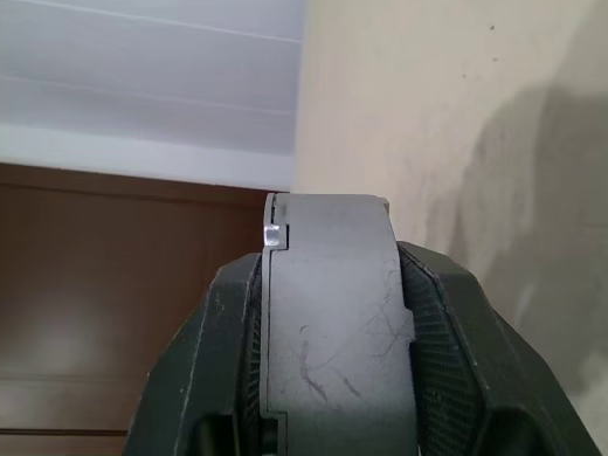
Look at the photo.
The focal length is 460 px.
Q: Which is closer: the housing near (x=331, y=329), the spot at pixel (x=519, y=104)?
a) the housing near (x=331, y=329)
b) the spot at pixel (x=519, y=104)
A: a
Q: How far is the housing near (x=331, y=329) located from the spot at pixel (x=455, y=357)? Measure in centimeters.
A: 2.1 cm
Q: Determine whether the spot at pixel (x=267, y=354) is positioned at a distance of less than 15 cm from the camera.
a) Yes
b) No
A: a
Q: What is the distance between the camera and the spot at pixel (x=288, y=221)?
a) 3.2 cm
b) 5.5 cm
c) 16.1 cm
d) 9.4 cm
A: d
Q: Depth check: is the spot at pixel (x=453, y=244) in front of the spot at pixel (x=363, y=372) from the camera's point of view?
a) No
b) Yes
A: a
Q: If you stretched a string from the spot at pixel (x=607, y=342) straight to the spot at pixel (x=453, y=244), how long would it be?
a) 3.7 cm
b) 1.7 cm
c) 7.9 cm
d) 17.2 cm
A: c
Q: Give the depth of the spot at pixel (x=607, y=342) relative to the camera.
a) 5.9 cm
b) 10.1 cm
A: b
